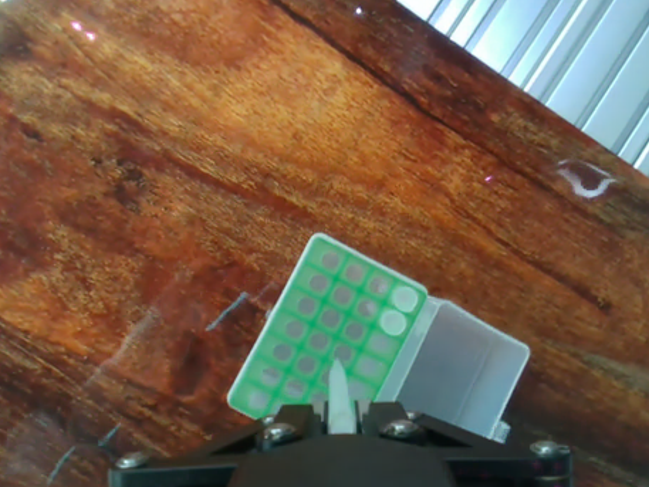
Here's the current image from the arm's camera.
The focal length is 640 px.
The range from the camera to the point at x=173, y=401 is 54.1 cm.
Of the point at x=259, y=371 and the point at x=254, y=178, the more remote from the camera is the point at x=254, y=178.
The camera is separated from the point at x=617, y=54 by 56.3 cm.
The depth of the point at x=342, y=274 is 41.4 cm.
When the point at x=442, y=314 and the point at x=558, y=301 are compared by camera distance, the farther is the point at x=558, y=301.
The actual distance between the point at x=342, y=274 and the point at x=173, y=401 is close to 21.7 cm.
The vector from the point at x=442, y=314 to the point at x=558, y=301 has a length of 17.0 cm.
